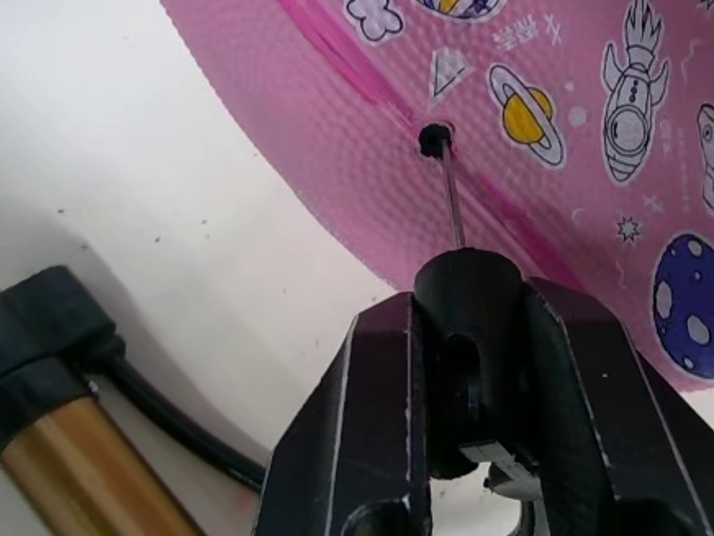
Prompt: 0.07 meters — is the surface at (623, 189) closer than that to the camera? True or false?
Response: False

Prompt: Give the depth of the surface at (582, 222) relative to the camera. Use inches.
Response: Looking through the camera, the surface at (582, 222) is about 4.4 inches away.

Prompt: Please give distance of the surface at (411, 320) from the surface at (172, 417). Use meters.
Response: The vector from the surface at (411, 320) to the surface at (172, 417) has a length of 0.135 meters.

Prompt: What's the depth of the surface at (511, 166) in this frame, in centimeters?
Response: From where the picture was taken, the surface at (511, 166) is about 11.5 centimeters away.

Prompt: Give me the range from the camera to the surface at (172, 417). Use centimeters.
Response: The camera is separated from the surface at (172, 417) by 19.8 centimeters.

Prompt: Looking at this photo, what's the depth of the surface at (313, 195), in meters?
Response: From the lens, the surface at (313, 195) is about 0.136 meters away.

